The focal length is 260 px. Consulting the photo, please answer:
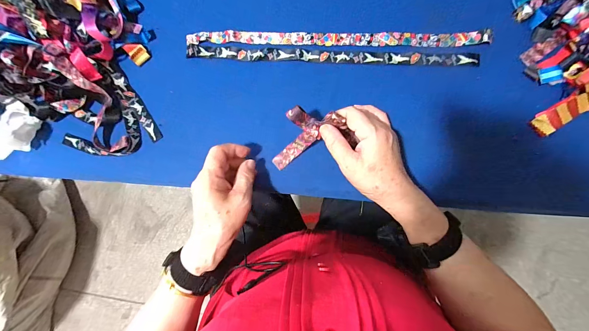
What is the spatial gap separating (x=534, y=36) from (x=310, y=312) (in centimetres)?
46.0

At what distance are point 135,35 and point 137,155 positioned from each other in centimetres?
19.7

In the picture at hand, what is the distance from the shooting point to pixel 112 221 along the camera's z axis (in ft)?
3.952

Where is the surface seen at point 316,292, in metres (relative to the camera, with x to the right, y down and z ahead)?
(0.020, 0.114, 0.234)

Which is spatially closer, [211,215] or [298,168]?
[211,215]

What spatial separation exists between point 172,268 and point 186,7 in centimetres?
42.0

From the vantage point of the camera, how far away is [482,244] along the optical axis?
40.19 inches

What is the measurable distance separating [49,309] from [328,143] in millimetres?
1541

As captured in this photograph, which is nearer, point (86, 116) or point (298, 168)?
point (298, 168)

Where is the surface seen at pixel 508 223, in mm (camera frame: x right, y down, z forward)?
(828, 225, 1008)

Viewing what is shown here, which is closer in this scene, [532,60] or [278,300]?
[278,300]

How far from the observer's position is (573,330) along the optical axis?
0.960 meters

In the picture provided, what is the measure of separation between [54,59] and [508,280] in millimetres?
680

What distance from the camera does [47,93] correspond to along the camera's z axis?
1.416 feet

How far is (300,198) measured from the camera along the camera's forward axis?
3.626 feet

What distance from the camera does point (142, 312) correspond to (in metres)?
0.317

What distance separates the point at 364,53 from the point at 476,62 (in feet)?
0.519

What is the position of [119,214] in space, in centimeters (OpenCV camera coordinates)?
(-81.2, 22.9, 120.8)

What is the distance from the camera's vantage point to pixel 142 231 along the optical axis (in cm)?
118.7

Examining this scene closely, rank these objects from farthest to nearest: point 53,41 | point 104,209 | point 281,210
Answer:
point 104,209 → point 281,210 → point 53,41

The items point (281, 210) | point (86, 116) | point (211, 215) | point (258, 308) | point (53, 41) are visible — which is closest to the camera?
point (258, 308)

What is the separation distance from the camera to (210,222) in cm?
30.9

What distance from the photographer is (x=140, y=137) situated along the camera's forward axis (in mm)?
411
